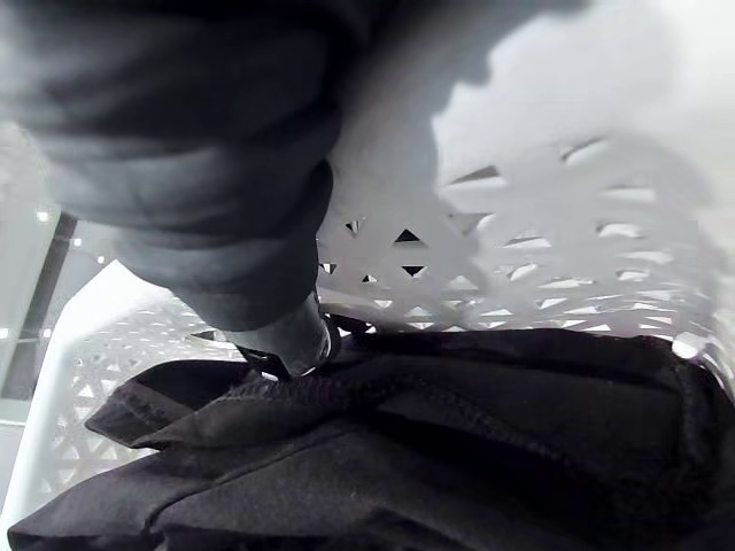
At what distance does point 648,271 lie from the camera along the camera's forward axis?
0.075 m

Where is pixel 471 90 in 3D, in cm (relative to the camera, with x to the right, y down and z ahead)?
(1.4, -2.5, 4.4)

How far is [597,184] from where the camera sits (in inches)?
2.17

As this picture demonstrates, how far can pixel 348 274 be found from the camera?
0.094 metres

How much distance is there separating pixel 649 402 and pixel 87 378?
23.8cm

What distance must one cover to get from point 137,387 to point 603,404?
17.5cm

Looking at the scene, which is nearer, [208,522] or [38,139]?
[38,139]

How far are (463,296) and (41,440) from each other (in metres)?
0.212

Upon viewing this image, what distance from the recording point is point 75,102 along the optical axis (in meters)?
0.038

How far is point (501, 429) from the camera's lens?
3.61 inches

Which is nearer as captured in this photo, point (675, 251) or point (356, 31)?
point (356, 31)

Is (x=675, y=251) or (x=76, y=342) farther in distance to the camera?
(x=76, y=342)

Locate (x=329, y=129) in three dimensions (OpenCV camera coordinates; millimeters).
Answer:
(-4, -23, 51)

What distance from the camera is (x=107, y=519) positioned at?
9.6 cm

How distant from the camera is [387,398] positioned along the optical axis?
0.321 feet

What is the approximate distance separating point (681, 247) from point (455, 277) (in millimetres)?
43

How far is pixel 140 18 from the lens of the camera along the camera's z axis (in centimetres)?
3.3
